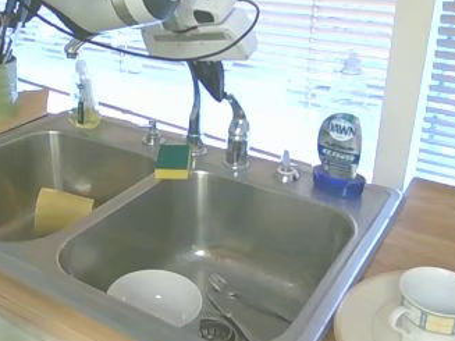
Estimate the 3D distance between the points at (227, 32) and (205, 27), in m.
0.035
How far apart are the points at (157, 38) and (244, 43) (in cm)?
16.3
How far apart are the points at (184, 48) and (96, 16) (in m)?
0.193
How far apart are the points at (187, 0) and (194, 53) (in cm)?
10.7
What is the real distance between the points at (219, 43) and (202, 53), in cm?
4.3
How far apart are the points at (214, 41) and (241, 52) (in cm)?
4.6
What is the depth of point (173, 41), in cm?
88.2
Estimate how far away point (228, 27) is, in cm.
78.9
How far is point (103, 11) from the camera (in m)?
0.720
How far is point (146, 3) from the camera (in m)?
0.689
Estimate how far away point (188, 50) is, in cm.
88.0
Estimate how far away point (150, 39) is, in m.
0.908
